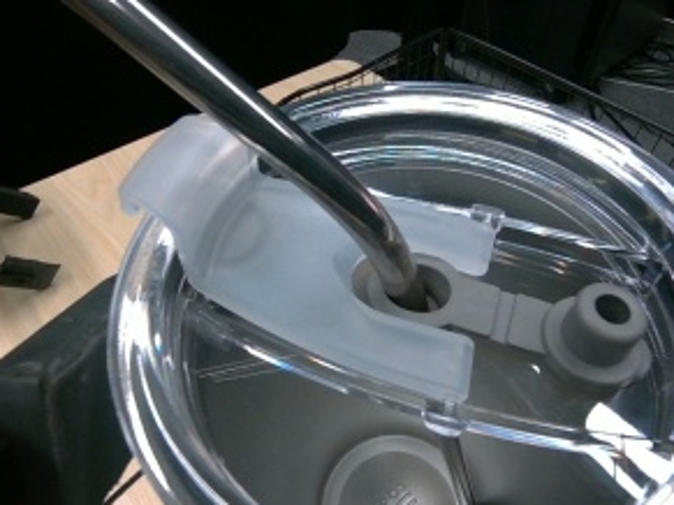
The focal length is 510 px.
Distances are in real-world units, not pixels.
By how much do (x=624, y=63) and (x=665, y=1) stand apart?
0.246 metres

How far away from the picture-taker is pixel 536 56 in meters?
1.594

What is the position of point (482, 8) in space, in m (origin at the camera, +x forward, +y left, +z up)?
(1.661, -0.495, 0.829)

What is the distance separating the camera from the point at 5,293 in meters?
0.427

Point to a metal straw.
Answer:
(230,98)

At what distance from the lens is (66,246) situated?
0.463 meters

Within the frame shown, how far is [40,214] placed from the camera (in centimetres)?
49.1

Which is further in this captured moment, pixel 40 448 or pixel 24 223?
pixel 24 223

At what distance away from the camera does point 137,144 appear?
55.9 cm

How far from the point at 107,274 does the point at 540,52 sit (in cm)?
156.3

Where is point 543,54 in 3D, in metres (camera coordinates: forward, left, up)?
(1.570, -0.666, 0.640)

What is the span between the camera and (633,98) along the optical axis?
1.659 metres

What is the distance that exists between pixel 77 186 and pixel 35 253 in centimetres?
8.8

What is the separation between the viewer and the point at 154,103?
1228 millimetres

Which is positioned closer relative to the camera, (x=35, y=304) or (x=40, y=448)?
(x=40, y=448)

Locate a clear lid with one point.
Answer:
(529, 318)

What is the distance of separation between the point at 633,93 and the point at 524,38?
0.457 meters

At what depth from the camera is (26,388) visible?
0.058 meters

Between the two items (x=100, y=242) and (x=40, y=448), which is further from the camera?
(x=100, y=242)
